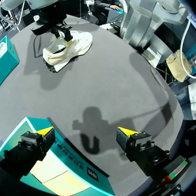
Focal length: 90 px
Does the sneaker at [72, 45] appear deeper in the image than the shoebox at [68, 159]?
Yes.

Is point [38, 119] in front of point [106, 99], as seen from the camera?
Yes.

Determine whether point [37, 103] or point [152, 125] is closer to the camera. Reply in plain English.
The closer one is point [37, 103].

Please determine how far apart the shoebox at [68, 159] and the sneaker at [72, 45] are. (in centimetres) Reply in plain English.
Somewhere around 41.3 centimeters.

